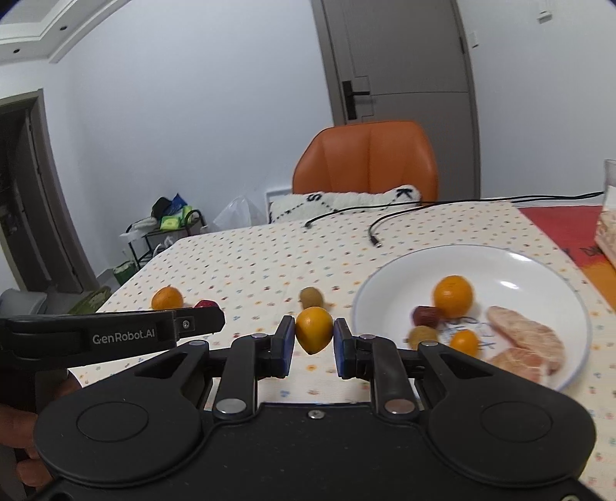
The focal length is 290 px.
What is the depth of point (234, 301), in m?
0.34
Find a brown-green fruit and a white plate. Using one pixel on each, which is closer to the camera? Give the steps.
Brown-green fruit: at (311, 296), depth ≈ 28.7 cm
White plate: at (505, 279), depth ≈ 24.6 cm
Comparison: 24.6 < 28.7
Closer to the camera: white plate
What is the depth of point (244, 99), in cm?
154.3
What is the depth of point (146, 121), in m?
1.63
